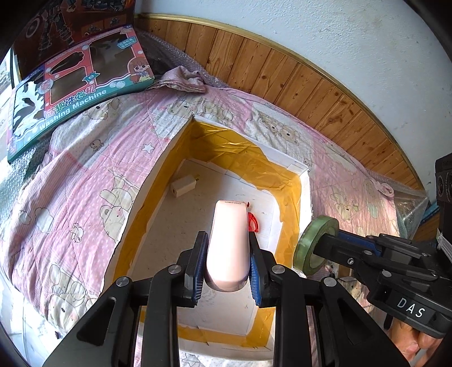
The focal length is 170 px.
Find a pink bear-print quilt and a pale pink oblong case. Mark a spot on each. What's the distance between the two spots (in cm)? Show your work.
Pink bear-print quilt: pixel (85, 175), depth: about 26.5 cm
Pale pink oblong case: pixel (229, 240), depth: about 10.1 cm
Offset across the image: about 29.2 cm
Depth offset = 26.5 - 10.1 = 16.4 cm
Total distance = sqrt(offset across the image^2 + depth offset^2) = sqrt(29.2^2 + 16.4^2) = 33.5 cm
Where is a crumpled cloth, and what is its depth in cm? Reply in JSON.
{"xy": [184, 80], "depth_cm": 42.0}
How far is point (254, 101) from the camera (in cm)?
52.9
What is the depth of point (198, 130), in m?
0.278
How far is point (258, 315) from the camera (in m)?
0.236
